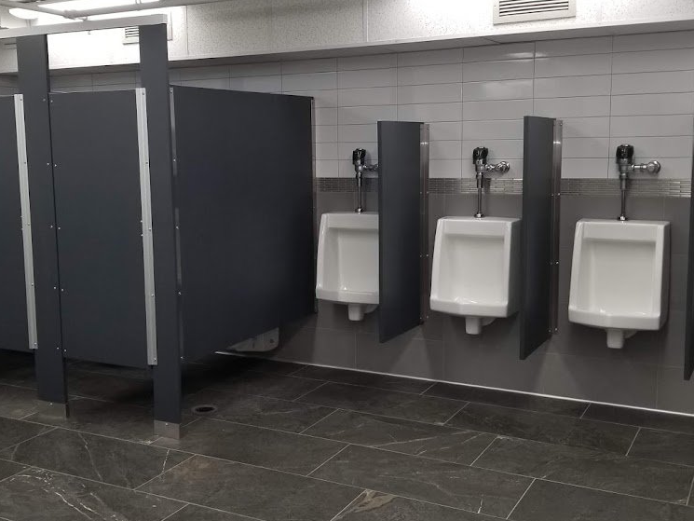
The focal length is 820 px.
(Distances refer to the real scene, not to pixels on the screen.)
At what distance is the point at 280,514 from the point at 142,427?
131 centimetres

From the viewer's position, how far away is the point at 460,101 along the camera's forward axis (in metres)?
4.81

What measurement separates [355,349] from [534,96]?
1935 millimetres

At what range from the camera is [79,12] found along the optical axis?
5.38m

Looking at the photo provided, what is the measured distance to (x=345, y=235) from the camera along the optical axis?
5.10 meters

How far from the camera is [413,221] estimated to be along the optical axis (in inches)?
187

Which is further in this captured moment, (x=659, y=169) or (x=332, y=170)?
(x=332, y=170)

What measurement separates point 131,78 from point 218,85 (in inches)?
32.1

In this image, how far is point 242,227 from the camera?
457 centimetres

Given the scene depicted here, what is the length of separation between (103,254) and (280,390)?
4.61 ft

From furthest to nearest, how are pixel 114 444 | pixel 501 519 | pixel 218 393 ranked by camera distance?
1. pixel 218 393
2. pixel 114 444
3. pixel 501 519

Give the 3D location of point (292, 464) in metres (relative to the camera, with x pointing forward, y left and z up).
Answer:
(3.77, 0.25, -0.94)

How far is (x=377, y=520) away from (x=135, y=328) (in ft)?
5.32

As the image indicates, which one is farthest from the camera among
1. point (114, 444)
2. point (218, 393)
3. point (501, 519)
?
point (218, 393)

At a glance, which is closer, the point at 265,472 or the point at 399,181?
the point at 265,472

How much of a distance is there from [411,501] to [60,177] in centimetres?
240

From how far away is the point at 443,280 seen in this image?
4688 mm

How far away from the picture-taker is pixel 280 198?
4.95m

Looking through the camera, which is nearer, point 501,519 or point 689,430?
point 501,519

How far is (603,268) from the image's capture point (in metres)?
4.37

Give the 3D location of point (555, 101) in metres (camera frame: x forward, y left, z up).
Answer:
(4.57, -1.15, 0.88)

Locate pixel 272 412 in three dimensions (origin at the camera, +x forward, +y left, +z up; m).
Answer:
(4.50, 0.41, -0.83)

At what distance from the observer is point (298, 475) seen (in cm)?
364
